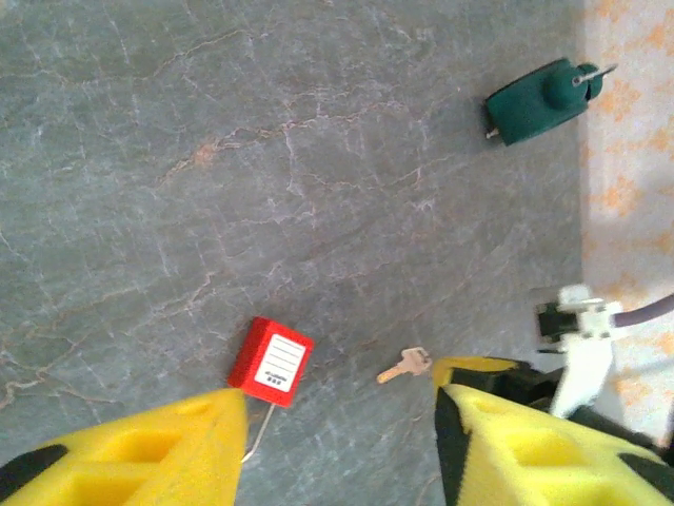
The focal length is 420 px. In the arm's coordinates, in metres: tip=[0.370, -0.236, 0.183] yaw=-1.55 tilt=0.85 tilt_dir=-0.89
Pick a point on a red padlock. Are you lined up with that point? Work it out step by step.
Red padlock: pixel (272, 362)
Where the gripper would land if lowered straight down: (132, 327)
Gap right in the picture: about 0.073 m
Gap up in the picture: about -0.027 m
Picture right, in the arm's axes = (cos(yaw), sin(yaw)) = (cos(-1.55), sin(-1.55)) = (0.021, -1.000)
Picture up, in the arm's axes = (-sin(yaw), cos(yaw)) = (1.000, 0.021)
Move = gap right * picture right + gap up * picture up = 0.073 * (0.021, -1.000) + (-0.027) * (1.000, 0.021) = (-0.025, -0.074) m
New position = tip + move = (0.370, -0.236) + (-0.025, -0.074) = (0.345, -0.310) m
Distance to move = sqrt((-0.025)^2 + (-0.074)^2) = 0.078 m
Lined up (within 0.02 m)? 0.078 >= 0.02, so no
